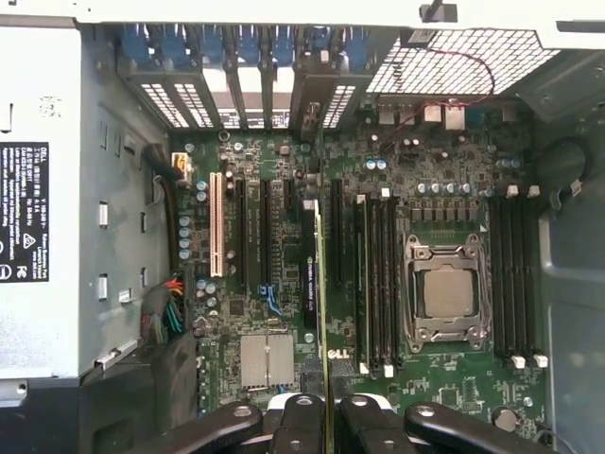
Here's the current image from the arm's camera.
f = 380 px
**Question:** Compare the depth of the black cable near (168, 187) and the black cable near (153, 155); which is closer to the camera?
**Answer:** the black cable near (153, 155)

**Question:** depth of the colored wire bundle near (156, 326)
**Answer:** 24.5 cm

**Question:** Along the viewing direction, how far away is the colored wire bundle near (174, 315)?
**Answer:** 28.0 cm

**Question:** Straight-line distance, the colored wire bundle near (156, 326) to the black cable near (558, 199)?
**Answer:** 33.5 cm

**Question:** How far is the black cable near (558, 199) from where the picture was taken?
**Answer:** 31.7 cm

